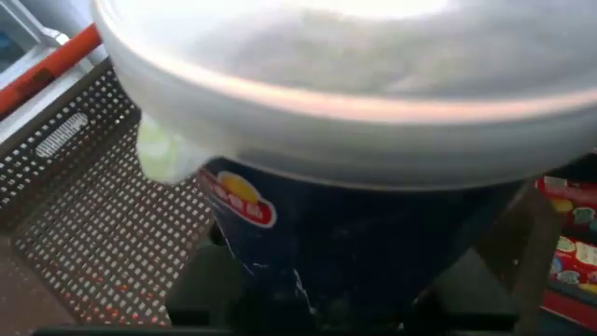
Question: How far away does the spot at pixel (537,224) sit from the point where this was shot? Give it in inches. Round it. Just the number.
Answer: 9

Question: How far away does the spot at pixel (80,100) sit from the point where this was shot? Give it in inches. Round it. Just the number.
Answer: 16

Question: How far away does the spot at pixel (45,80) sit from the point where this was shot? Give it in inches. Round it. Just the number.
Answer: 15

